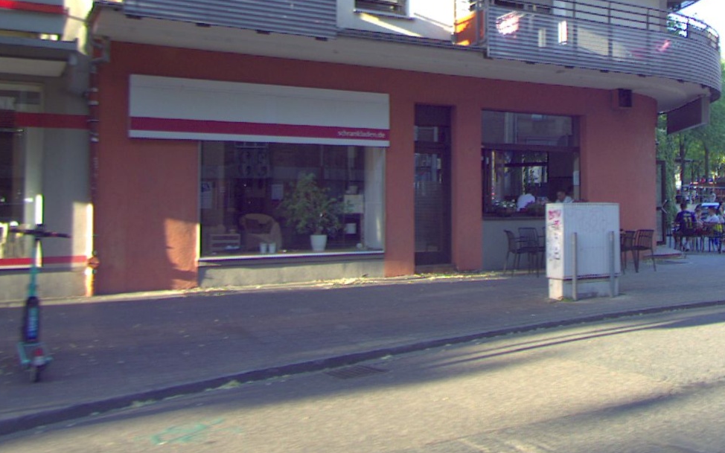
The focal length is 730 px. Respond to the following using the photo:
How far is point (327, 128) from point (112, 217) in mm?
3696

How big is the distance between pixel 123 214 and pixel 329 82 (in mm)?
3967

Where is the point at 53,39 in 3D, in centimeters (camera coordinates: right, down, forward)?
(-388, -229, 949)

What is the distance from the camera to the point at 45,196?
11.1 meters

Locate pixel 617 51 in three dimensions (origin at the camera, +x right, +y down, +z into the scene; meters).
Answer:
(4.95, -3.26, 13.70)

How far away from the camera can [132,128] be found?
11368 mm

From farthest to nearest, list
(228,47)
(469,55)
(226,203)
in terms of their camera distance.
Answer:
(226,203), (469,55), (228,47)

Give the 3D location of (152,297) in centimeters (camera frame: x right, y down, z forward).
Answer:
(-299, 96, 1096)

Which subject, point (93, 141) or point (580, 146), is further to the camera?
point (580, 146)

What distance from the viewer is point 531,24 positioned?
1283cm

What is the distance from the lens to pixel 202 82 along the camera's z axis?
463 inches

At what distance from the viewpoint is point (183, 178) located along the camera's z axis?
38.8 feet

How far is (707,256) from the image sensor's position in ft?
51.3

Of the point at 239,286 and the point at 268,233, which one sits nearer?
the point at 239,286

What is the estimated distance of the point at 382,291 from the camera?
1097 centimetres

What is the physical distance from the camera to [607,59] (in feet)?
44.8

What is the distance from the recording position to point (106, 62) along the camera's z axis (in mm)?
11286

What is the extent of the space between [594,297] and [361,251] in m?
4.42

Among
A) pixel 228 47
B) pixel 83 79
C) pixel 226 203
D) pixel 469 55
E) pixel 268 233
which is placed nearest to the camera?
pixel 83 79

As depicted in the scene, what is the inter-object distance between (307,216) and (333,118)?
171cm

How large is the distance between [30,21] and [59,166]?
228 centimetres

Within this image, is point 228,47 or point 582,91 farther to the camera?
point 582,91

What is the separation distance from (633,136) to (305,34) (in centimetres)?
836
